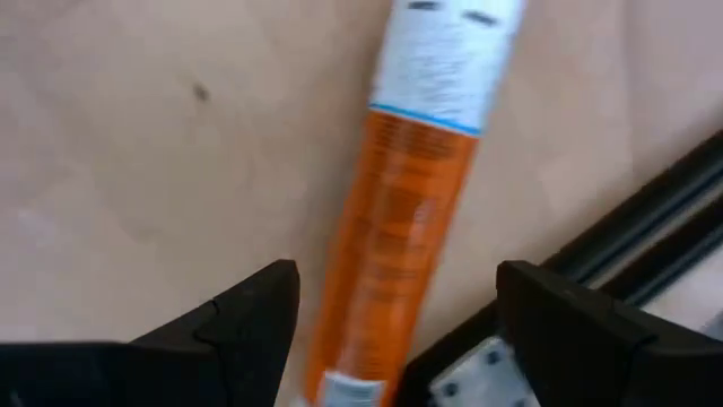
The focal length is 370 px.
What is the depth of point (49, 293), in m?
0.164
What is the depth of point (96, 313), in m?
0.174
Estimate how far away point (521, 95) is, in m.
0.204
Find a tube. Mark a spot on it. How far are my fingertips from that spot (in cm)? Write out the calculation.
Where the fingertips would meet: pixel (399, 267), depth ≈ 10.9 cm
Tube: pixel (408, 215), depth ≈ 14.7 cm
Forward = object depth - fingertip depth = 14.7 - 10.9 = 3.8 cm
Right of the fingertips ≈ 0.7 cm
Down from the fingertips ≈ -1.4 cm
Total distance = sqrt(forward^2 + right^2 + down^2) = sqrt(3.8^2 + 0.7^2 + (-1.4)^2) = 4.1 cm
